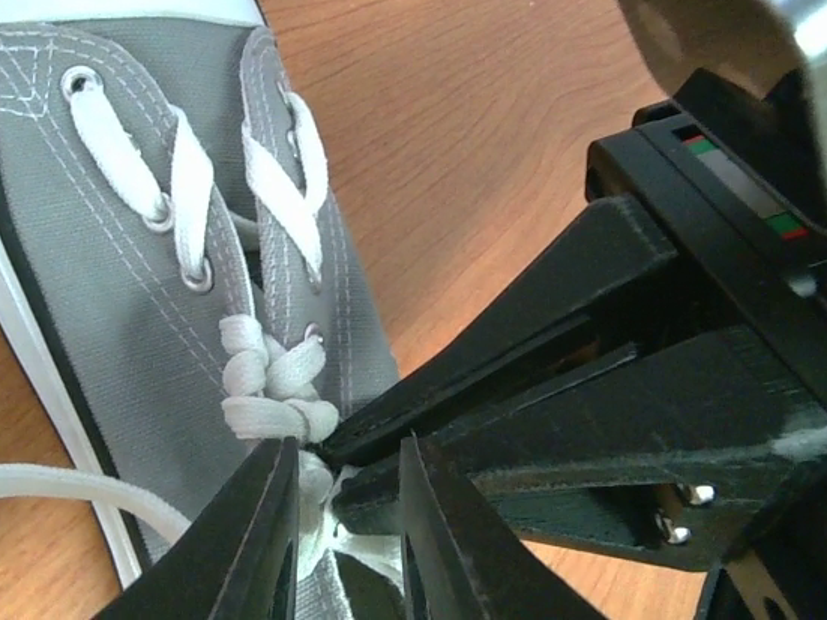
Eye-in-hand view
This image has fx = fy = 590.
Work out how the tool tip must move in its own frame to touch the canvas sneaker at (53, 260).
=> 6.6cm left, 1.8cm up and 4.5cm forward, gripper frame.
